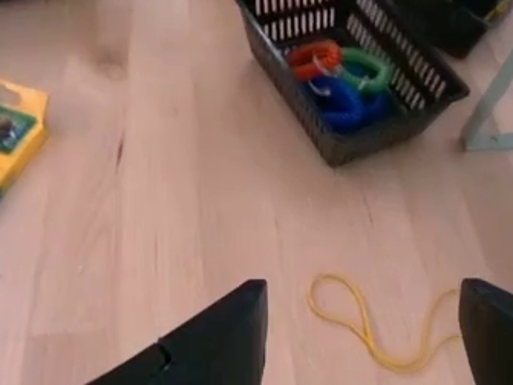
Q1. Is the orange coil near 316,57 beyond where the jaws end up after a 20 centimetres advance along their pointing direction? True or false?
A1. True

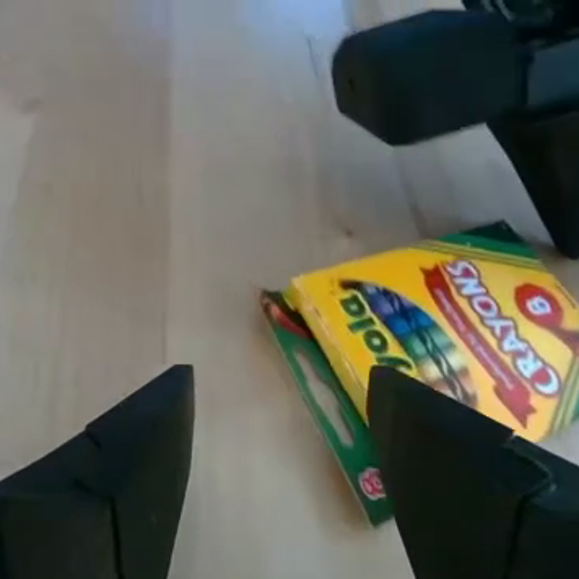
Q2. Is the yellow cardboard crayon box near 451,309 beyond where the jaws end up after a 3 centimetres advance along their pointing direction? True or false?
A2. True

